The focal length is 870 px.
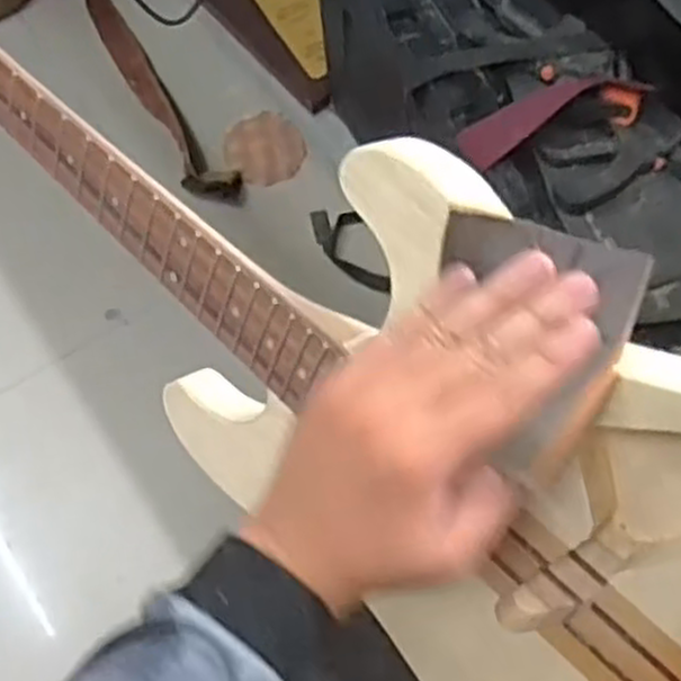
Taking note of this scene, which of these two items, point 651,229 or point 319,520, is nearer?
point 319,520

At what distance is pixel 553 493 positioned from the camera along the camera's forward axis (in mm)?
417

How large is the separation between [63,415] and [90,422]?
0.040 meters

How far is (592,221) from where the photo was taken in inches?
34.42

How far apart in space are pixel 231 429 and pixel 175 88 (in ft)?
3.222

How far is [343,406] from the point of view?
38.3cm

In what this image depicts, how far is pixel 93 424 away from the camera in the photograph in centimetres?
119.7

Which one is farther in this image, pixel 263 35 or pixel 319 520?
pixel 263 35

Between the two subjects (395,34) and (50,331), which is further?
(50,331)

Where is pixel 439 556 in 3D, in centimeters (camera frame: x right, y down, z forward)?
(4.2, 9.1, 36.5)

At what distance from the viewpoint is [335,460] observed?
376 mm

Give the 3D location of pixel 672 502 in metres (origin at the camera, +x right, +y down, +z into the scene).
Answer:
(0.158, 0.077, 0.413)

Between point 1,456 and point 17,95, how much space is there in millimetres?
710

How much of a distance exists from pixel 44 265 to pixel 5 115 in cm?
70.2

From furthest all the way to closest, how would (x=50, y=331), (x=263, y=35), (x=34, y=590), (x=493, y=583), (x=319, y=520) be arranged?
(x=263, y=35) → (x=50, y=331) → (x=34, y=590) → (x=493, y=583) → (x=319, y=520)

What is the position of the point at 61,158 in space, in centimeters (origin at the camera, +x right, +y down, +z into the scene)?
(-18.5, -12.1, 58.2)

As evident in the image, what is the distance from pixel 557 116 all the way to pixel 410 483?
2.048 ft

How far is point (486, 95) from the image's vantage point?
95.2 centimetres

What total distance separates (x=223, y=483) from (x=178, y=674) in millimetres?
223

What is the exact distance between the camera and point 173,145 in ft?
4.458

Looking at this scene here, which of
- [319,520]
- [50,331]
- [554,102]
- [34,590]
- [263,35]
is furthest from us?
[263,35]

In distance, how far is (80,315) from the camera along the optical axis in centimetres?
126.3

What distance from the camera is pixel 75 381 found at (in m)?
1.221
